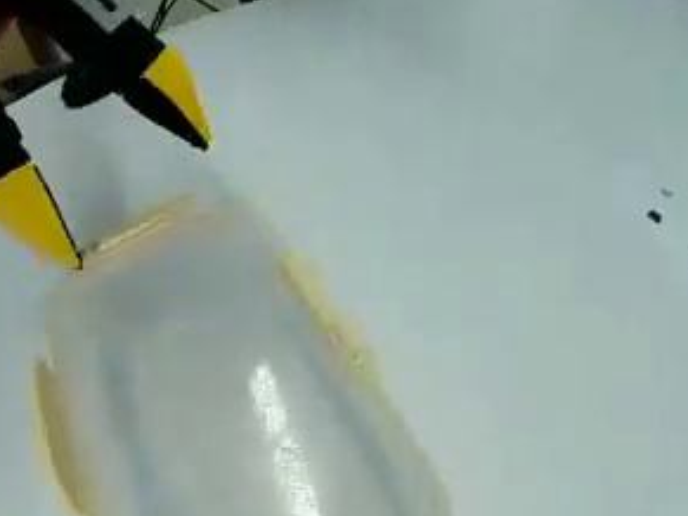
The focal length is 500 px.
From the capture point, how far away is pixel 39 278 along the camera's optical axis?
11.78 inches

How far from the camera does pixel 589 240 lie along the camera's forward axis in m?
0.28

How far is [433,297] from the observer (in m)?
0.27

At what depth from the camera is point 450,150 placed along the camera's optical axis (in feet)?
1.12

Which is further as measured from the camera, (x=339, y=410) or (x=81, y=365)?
(x=81, y=365)

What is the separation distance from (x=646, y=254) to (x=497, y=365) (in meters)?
0.14

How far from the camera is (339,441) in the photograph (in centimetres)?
21.7

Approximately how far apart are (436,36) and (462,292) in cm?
31.3

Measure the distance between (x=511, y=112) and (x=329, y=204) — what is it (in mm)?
175

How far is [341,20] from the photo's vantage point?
50.3 cm

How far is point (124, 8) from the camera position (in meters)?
0.18

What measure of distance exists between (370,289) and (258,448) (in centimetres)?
10.4

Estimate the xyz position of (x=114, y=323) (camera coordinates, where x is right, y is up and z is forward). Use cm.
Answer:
(-13.4, -3.6, 26.9)

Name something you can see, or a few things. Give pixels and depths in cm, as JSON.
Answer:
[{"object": "container", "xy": [228, 448], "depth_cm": 21.7}, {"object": "table", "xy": [627, 368], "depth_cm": 22.9}]

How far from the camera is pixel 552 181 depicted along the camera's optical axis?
31.8 centimetres

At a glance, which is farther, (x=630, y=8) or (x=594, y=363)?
(x=630, y=8)

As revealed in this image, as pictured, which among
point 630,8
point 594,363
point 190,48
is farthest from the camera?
point 630,8

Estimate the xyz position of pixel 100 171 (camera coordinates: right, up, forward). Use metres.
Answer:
(-0.193, 0.076, 0.367)
